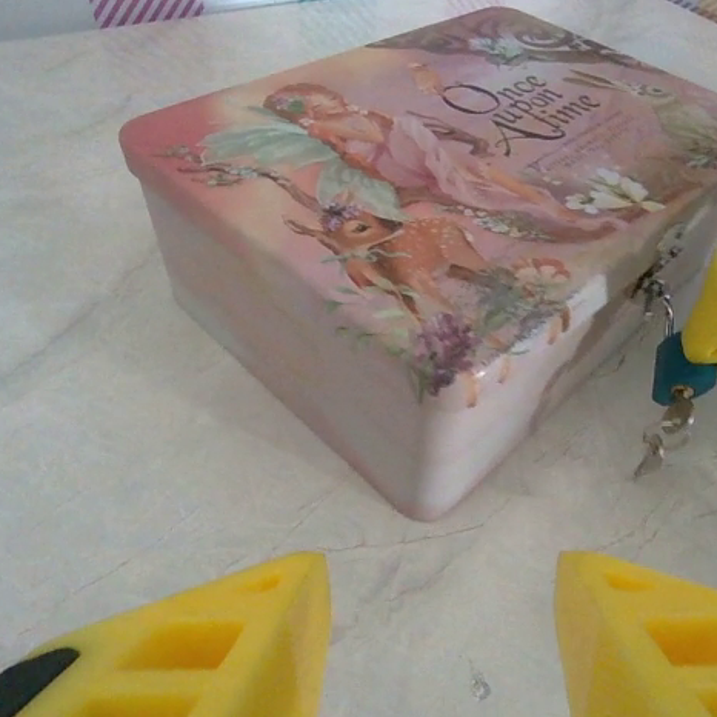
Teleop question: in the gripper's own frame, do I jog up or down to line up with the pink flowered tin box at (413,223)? up
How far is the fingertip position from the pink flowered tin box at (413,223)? 141 millimetres
